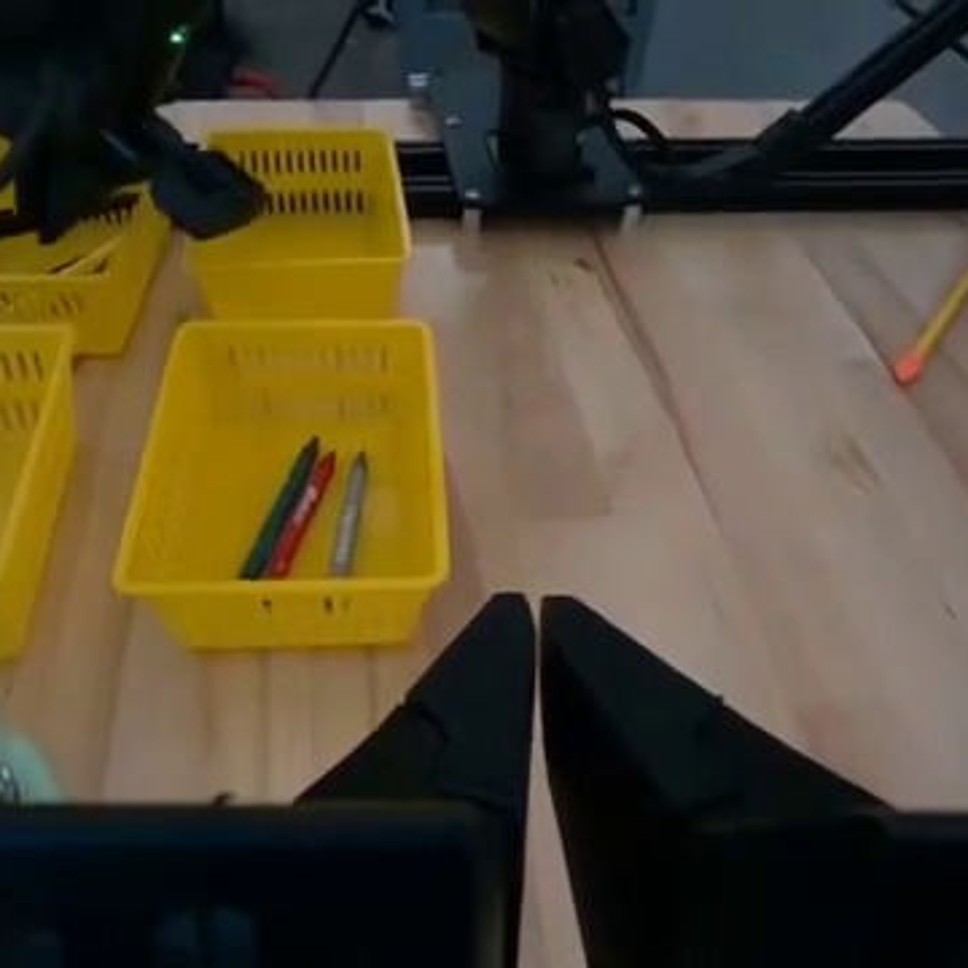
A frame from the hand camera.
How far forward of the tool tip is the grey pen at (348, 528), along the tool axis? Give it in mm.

approx. 253 millimeters

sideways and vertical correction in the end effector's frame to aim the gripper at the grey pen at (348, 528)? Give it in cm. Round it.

left by 6 centimeters, down by 9 centimeters

